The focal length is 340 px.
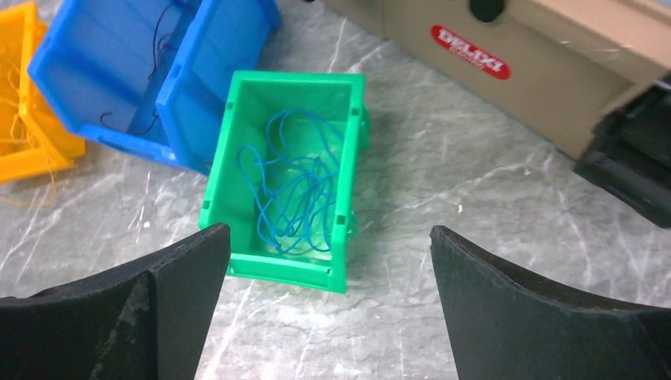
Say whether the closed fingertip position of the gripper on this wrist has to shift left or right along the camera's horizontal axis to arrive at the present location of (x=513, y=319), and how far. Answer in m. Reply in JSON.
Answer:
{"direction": "right", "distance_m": 0.044}

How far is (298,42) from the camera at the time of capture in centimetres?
39.9

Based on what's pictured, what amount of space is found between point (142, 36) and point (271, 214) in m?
0.263

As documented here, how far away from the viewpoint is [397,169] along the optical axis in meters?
0.343

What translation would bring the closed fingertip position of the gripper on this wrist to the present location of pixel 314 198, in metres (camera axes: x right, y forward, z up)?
(-0.022, 0.197, 0.009)

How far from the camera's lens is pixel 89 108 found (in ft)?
1.163

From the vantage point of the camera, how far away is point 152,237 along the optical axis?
36.8 centimetres

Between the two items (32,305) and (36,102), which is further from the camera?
(36,102)

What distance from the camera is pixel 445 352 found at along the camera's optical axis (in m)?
0.296

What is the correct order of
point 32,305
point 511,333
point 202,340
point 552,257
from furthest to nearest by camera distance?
point 552,257
point 202,340
point 511,333
point 32,305

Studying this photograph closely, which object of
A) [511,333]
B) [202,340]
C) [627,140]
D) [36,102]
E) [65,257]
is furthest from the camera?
[65,257]

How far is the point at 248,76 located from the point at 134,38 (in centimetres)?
18.8

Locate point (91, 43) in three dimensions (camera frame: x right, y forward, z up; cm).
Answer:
(-25.3, 34.3, 14.7)

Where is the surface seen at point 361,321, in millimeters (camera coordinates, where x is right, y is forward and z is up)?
(18, 314, -122)

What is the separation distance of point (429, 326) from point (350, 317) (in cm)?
7.1

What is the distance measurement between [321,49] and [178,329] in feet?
1.158

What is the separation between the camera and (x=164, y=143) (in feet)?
1.282

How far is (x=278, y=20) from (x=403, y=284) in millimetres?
325

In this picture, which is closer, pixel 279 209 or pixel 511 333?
pixel 511 333

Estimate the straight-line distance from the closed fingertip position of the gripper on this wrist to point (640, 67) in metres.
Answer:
0.172

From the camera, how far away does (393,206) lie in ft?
1.098

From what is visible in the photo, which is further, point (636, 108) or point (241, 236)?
point (241, 236)

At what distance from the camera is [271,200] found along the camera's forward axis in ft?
1.143

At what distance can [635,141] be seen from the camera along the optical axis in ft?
0.616

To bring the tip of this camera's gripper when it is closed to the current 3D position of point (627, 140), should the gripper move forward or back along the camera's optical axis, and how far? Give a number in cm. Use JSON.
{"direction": "forward", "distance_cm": 3.8}

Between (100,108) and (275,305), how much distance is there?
0.921 feet

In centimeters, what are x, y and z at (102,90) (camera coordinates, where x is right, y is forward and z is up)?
(-25.6, 36.3, 10.4)
